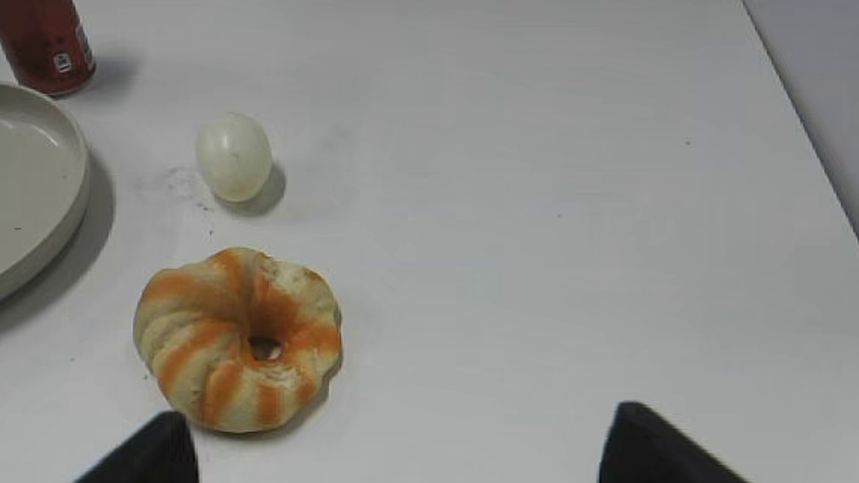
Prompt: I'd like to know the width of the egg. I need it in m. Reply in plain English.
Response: The breadth of the egg is about 0.045 m.

